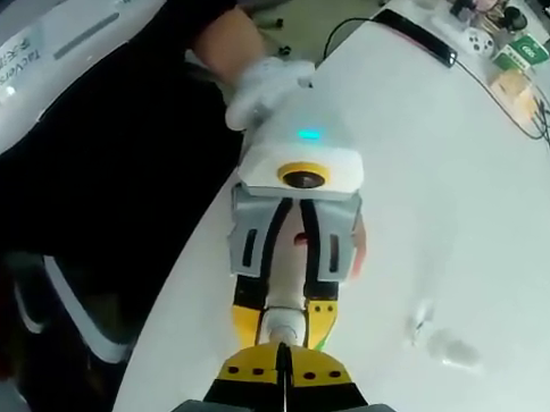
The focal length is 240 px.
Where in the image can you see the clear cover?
[444, 347]

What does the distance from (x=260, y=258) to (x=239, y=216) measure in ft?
0.111

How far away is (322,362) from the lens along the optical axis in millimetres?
82

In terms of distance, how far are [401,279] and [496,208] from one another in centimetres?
19.9

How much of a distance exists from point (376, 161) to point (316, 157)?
17.9 cm

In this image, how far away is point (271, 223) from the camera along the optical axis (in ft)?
0.555

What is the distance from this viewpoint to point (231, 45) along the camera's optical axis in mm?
242

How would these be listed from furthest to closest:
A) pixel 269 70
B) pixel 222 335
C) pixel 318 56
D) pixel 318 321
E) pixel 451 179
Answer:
pixel 318 56
pixel 451 179
pixel 222 335
pixel 318 321
pixel 269 70

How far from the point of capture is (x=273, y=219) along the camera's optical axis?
0.170 metres

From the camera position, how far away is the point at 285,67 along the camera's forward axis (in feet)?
0.398

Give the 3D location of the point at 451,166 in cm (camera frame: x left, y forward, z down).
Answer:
(-23.0, 25.4, -5.9)

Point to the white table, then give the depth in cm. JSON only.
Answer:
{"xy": [453, 200], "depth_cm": 24.5}

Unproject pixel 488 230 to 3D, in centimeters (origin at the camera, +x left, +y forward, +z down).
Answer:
(-29.0, 23.4, 2.6)

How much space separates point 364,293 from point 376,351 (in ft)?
0.235

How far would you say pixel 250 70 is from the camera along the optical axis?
121 mm

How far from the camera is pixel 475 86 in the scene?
0.288 metres

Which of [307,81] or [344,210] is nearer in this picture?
[307,81]

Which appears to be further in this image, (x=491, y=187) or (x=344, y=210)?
(x=491, y=187)

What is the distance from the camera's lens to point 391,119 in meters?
0.269
